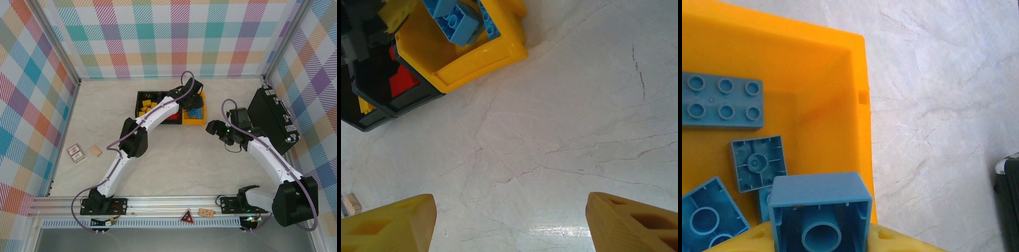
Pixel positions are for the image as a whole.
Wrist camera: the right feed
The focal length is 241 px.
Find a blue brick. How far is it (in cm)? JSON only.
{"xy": [820, 213], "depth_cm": 7.7}
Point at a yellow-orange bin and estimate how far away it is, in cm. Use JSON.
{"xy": [860, 122], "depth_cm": 12.1}
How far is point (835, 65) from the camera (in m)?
0.134
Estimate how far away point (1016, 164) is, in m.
0.269
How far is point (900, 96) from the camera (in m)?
0.241
